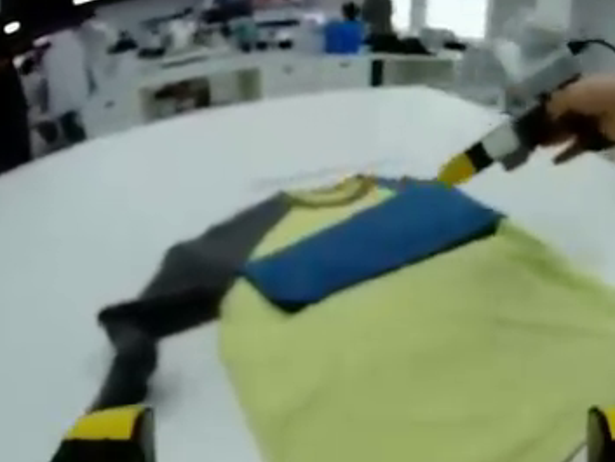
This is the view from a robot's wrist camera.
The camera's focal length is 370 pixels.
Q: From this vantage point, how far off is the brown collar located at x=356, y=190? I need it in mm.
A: 489
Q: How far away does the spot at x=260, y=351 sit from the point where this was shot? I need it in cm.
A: 27.5
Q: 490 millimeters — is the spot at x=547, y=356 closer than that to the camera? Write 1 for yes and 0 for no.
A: 1
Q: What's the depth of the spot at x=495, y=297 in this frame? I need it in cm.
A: 29.8
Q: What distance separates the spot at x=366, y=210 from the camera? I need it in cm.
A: 44.3
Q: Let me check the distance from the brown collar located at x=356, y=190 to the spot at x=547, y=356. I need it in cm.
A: 32.1
